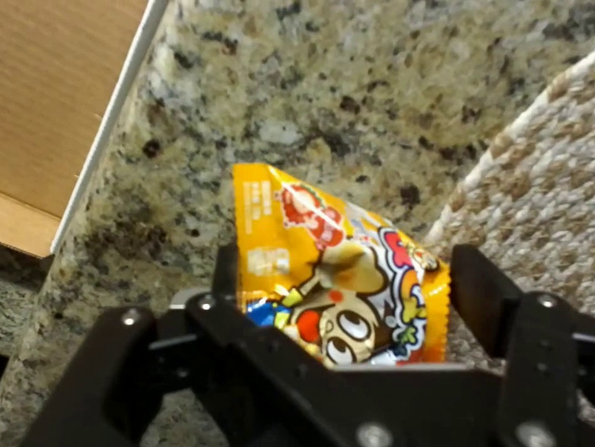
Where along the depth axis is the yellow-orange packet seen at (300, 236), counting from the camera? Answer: 14.8 cm
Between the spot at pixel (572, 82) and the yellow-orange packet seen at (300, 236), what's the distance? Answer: 10.9 cm
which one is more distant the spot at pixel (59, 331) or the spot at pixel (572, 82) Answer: the spot at pixel (59, 331)
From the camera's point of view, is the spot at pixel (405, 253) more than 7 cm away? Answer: yes
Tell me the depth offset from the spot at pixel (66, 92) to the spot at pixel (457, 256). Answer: -9.8 cm
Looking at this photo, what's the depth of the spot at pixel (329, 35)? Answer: 15.4 cm
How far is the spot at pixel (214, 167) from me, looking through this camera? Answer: 17.2 cm
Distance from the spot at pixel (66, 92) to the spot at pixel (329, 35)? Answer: 18.4 cm
